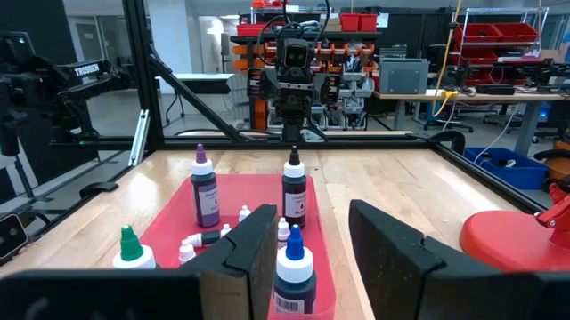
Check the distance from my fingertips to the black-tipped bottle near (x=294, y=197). 289 mm
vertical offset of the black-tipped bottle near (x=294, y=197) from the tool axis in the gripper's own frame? down 131 mm
